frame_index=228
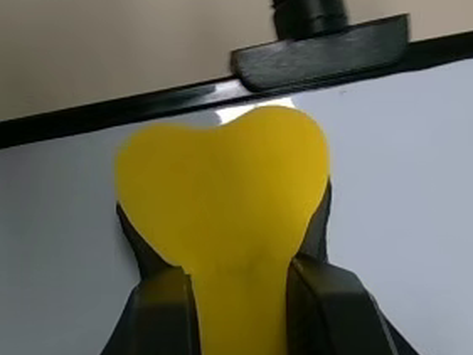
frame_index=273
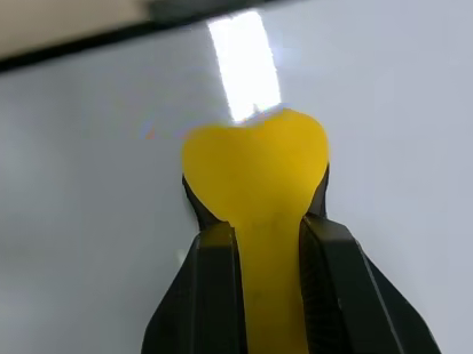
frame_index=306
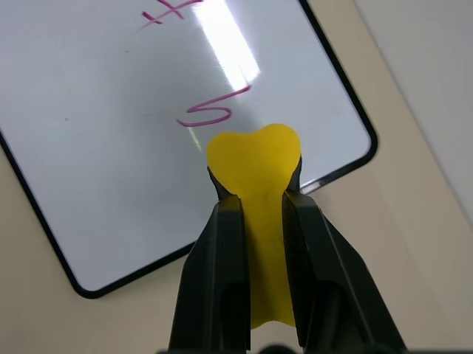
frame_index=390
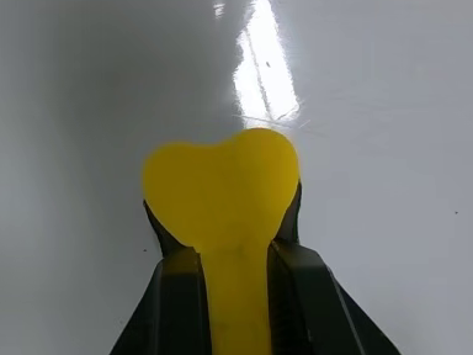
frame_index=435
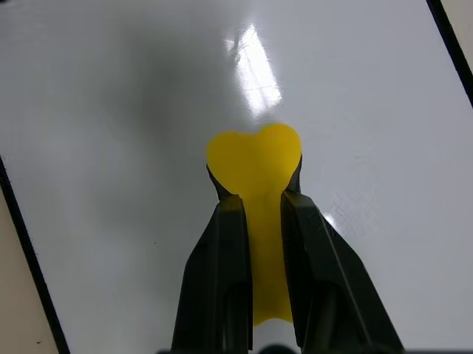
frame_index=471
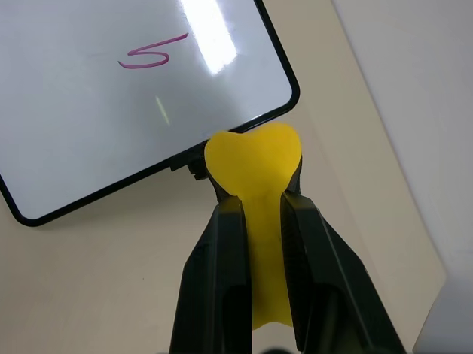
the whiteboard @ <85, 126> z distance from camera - 18.8 cm
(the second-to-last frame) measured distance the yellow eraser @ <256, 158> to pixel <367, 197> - 5.3 cm
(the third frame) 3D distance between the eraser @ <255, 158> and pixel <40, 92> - 15.8 cm
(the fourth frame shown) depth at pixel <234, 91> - 12.5 cm
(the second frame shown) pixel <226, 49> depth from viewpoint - 11.7 cm
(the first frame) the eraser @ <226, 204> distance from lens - 10.0 cm
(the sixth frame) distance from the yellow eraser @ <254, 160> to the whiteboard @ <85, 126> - 13.7 cm
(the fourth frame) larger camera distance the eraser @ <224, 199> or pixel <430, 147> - pixel <430, 147>
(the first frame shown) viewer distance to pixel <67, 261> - 10.9 cm
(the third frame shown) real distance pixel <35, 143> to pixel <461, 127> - 29.9 cm
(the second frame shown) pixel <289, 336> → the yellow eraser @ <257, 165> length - 3.7 cm
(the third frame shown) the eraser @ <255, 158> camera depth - 9.9 cm
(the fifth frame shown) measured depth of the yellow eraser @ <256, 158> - 10.1 cm
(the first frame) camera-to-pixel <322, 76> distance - 11.8 cm
